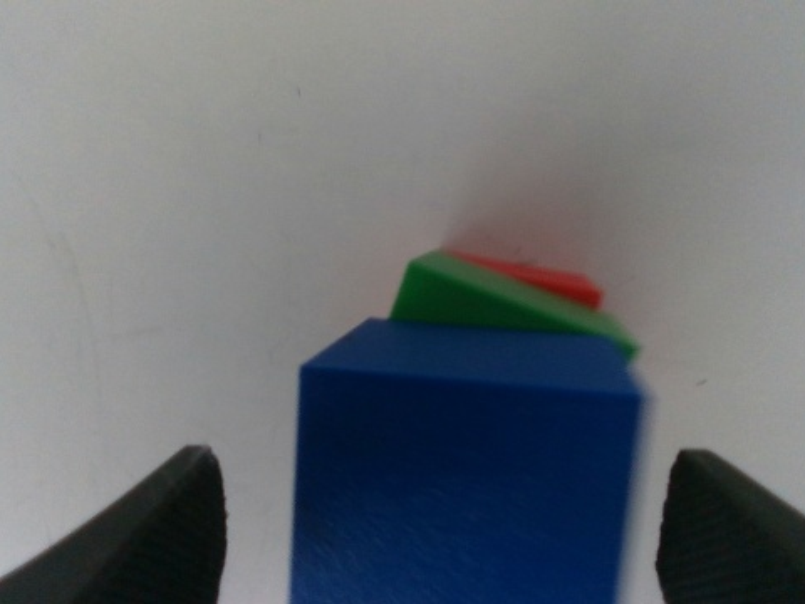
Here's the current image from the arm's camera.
What's the distance from the claw tips to the blue cube near (x=467, y=470)? A rough figure will do. Answer in a sentence.

Distance from the claw tips to the blue cube near (x=467, y=470) is estimated at 18 mm.

